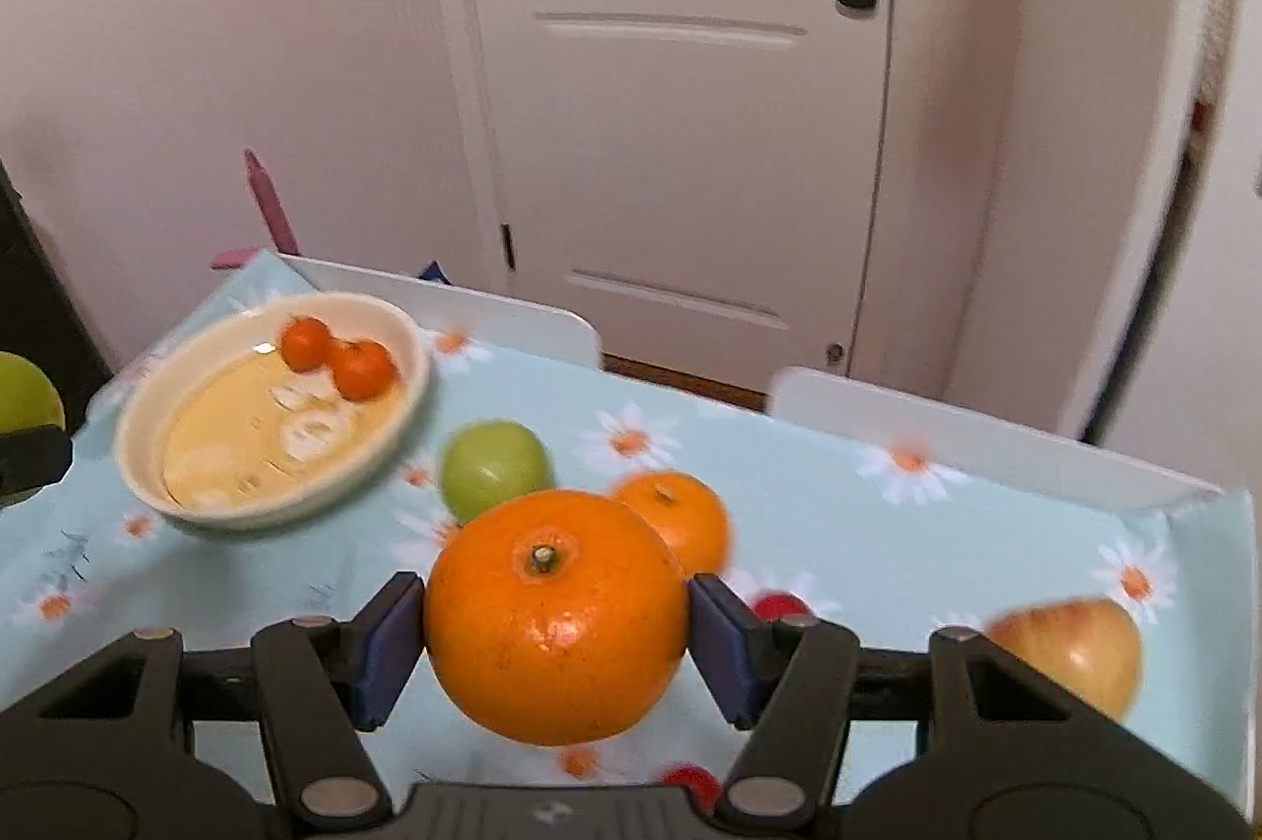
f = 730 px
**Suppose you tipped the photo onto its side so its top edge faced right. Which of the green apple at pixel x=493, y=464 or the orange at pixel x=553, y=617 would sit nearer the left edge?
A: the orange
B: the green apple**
A

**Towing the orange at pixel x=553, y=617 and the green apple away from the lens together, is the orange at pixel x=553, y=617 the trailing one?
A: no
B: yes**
B

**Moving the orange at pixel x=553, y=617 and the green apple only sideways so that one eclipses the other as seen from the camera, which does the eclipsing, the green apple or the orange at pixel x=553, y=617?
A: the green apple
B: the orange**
B

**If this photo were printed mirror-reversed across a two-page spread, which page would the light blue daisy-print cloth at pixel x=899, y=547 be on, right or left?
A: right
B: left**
B

